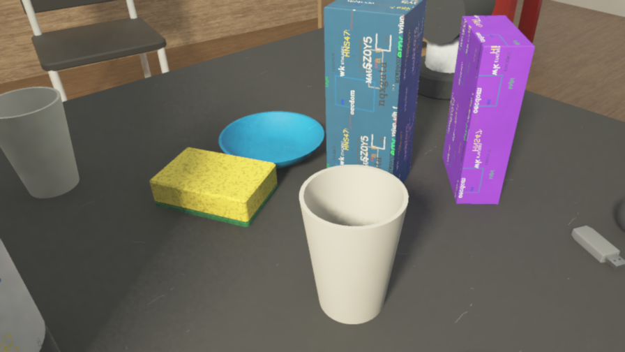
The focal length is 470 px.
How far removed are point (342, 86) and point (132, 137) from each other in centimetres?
32.9

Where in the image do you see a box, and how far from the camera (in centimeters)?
(372, 82), 42.7 centimeters

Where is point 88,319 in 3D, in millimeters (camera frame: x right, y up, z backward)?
(-181, -116, -383)

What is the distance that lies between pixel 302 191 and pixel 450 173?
0.240 metres

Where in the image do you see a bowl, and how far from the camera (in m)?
[273,137], 0.611 m

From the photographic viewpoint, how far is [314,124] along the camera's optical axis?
594 mm

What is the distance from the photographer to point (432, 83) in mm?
685

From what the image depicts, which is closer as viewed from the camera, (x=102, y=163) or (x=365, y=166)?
(x=365, y=166)

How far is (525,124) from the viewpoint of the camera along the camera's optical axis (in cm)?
62.6

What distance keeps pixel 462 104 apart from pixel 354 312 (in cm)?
23.7

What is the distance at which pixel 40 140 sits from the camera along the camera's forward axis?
1.585 feet

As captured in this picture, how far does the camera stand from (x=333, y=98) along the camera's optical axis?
455 mm

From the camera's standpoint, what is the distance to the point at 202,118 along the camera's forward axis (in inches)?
26.48

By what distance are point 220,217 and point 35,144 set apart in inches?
7.98

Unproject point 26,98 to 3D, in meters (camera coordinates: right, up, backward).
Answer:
(-0.313, 0.084, -0.519)

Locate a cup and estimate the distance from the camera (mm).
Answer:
(38, 140), 482 mm

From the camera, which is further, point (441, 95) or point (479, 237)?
point (441, 95)

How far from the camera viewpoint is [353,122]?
0.459 metres

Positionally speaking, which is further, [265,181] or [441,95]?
[441,95]

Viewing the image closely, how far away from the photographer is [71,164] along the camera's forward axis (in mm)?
528
